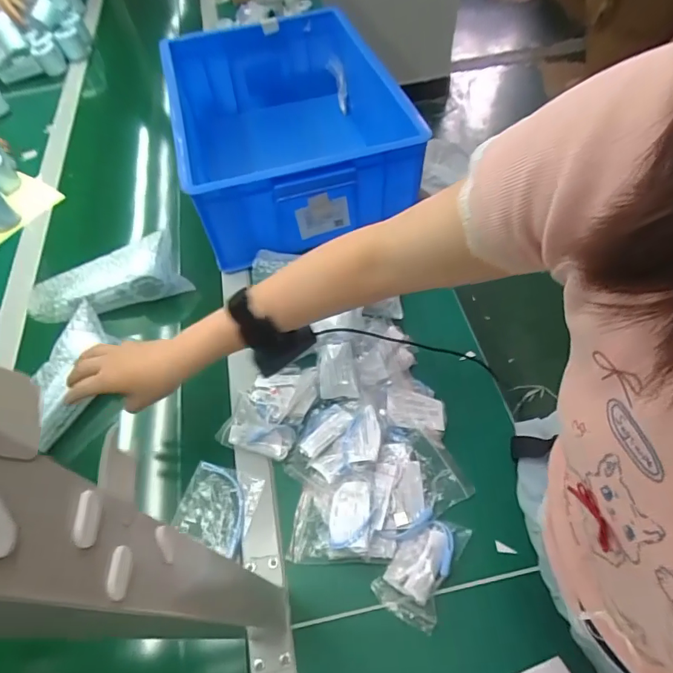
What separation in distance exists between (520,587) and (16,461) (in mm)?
483

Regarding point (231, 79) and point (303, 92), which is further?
point (303, 92)

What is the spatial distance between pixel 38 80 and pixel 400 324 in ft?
3.566

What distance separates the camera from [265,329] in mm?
421

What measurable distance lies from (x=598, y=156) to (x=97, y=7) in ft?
5.414

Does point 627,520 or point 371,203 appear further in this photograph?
point 371,203

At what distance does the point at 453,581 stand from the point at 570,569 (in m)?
0.152

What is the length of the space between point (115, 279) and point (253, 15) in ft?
2.754

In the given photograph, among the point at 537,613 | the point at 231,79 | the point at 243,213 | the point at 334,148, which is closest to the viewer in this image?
the point at 537,613

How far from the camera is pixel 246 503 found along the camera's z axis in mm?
515

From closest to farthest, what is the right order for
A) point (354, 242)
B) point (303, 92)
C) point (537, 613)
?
1. point (354, 242)
2. point (537, 613)
3. point (303, 92)

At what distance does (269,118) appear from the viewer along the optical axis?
99.8 centimetres

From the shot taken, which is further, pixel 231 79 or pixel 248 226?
pixel 231 79

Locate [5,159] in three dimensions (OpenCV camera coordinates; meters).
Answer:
(-0.609, -0.325, 0.825)

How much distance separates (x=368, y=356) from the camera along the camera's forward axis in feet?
1.766

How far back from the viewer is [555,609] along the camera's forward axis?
1.411ft

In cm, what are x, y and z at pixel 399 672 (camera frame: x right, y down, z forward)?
(5.9, 31.8, 42.5)

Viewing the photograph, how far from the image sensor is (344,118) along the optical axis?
1015 millimetres

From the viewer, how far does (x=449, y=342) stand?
621mm

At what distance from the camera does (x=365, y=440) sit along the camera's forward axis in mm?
498

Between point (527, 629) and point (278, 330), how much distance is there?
37.5cm

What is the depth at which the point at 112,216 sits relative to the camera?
1.431m

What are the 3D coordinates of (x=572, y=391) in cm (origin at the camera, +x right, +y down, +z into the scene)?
(12.5, 2.9, 23.8)
